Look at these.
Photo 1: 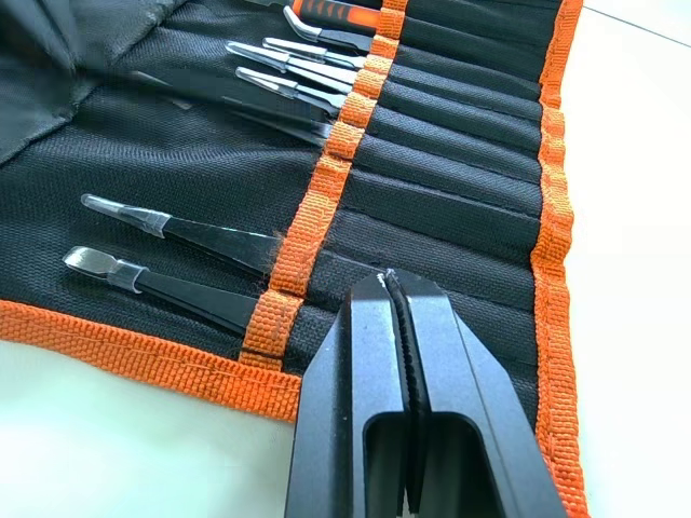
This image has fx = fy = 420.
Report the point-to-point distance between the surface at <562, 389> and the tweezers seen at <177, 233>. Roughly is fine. 4 in
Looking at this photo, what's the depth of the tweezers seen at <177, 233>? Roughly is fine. 4 in
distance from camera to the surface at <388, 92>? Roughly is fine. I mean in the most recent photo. 6 in
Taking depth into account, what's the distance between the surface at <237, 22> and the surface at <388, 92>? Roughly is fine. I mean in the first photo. 3 in
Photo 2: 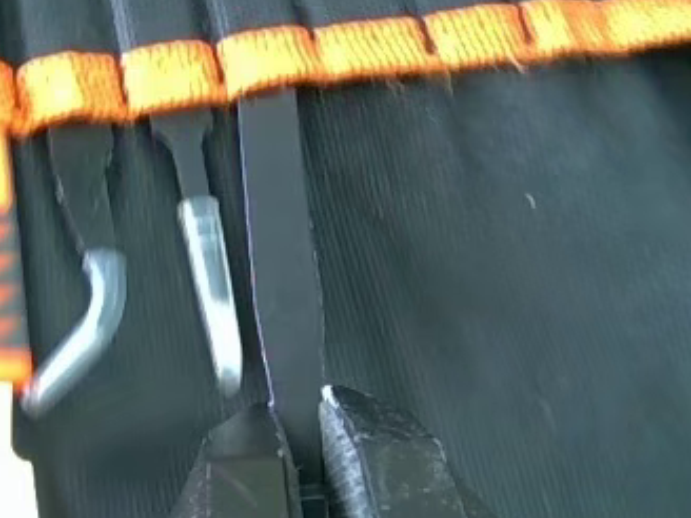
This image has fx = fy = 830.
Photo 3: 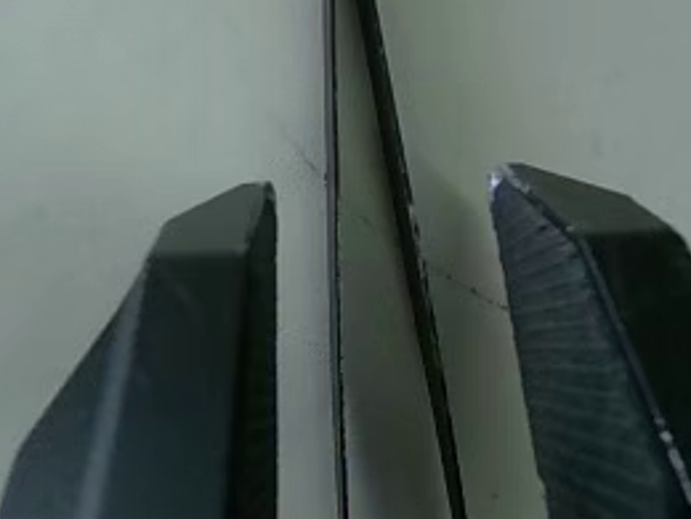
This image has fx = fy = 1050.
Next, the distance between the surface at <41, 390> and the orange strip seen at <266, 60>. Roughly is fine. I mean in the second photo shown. 2 in
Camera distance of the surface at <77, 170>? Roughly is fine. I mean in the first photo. 5 in
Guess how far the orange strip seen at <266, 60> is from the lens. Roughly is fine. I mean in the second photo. 5 in
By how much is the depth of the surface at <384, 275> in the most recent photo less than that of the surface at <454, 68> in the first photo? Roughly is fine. 2 in
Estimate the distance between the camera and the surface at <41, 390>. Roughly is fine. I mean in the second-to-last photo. 4 in
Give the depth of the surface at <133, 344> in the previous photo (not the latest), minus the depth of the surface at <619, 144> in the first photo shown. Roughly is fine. -2 in
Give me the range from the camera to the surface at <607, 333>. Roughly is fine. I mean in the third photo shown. 3 in
